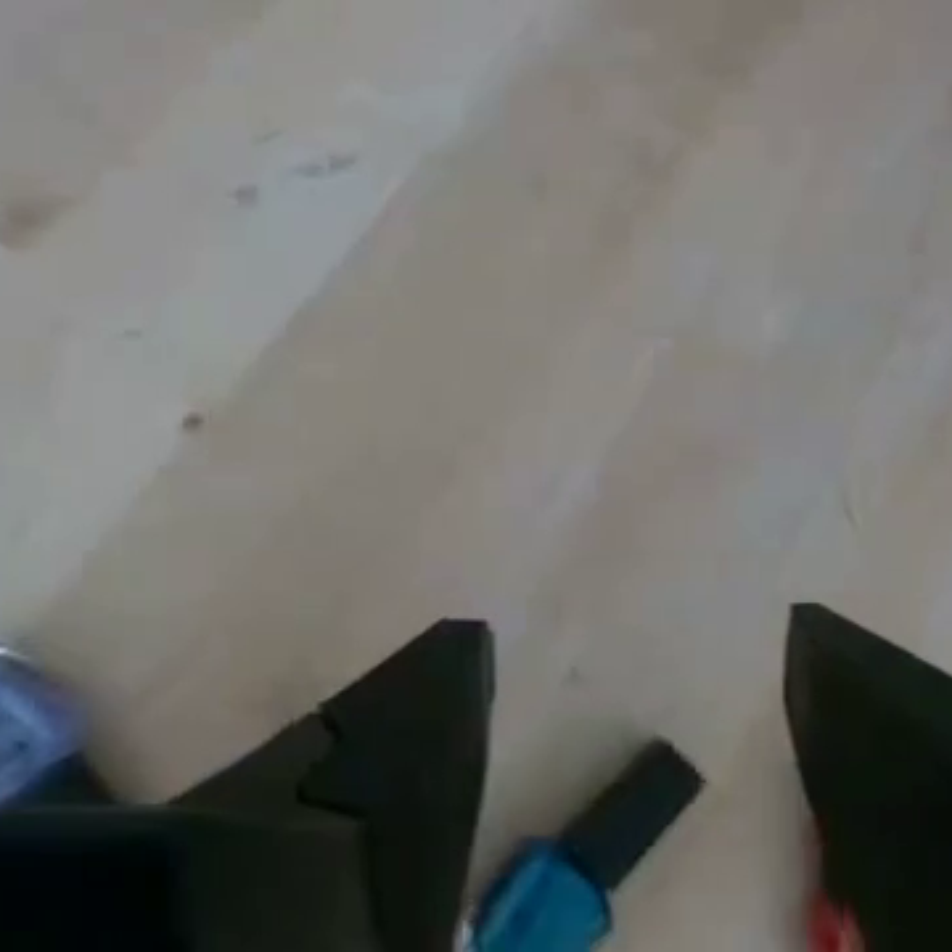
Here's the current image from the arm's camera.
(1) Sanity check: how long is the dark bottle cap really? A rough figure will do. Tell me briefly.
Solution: Estimated 0.03 m.
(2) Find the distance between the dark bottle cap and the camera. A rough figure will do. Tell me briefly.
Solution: Looks like 0.18 m.
